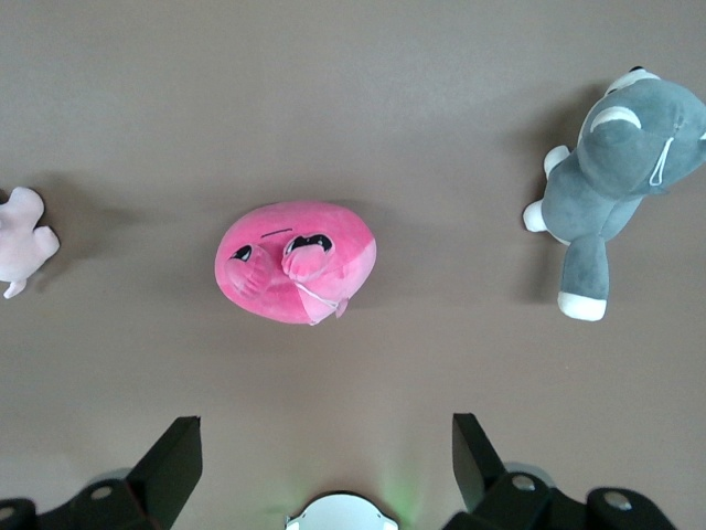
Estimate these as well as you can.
Which way would a fan aimed from the pale puppy plush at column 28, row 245 at the toy push the air, right or left as seen by the camera?
right
If I put my fingers on the left side of the toy, from the camera's view, are they between the toy and the pale puppy plush?
yes
